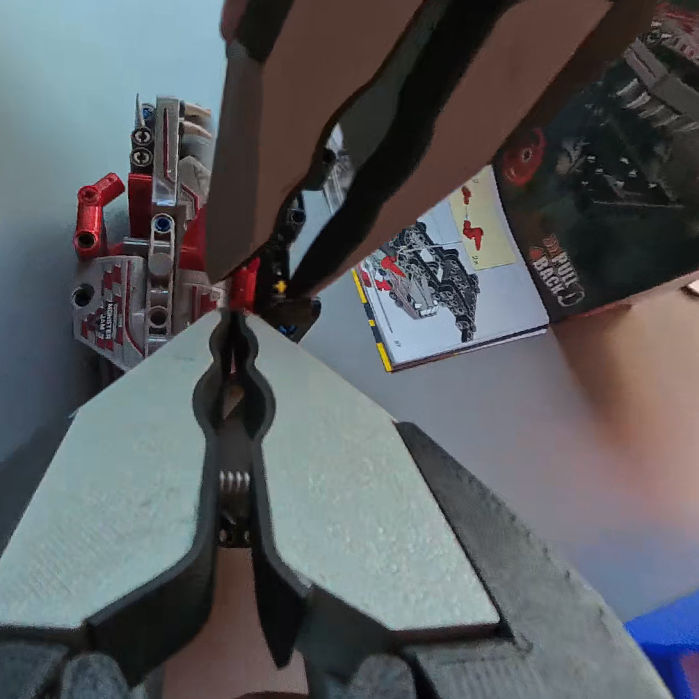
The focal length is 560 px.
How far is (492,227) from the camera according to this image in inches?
14.42

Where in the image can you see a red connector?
(243, 283)

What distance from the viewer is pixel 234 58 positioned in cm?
11.8

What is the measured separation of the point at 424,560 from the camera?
75 millimetres

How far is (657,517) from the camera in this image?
0.37 meters

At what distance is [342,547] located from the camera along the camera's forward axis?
7.4 centimetres

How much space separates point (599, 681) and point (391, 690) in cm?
2.3

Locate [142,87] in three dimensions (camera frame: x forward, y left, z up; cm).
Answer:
(25.5, 10.1, 12.3)

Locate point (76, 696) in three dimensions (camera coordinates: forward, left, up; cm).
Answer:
(5.1, 2.8, -3.5)

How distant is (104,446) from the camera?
8.3cm

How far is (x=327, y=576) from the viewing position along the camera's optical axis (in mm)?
70

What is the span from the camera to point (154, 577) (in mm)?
64

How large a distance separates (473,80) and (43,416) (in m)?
0.17
